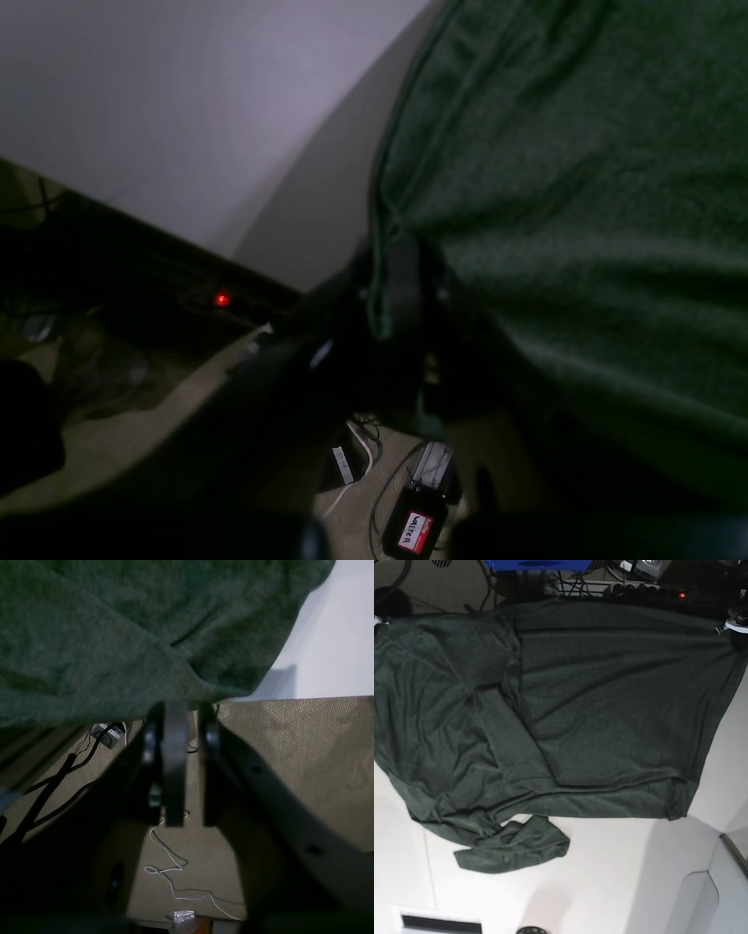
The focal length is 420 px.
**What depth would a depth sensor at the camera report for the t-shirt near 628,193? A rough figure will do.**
16 cm

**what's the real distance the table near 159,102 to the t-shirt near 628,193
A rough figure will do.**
18 cm

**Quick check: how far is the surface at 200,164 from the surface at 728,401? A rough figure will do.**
22 cm

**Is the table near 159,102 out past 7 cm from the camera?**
Yep

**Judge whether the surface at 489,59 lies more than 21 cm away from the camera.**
Nope

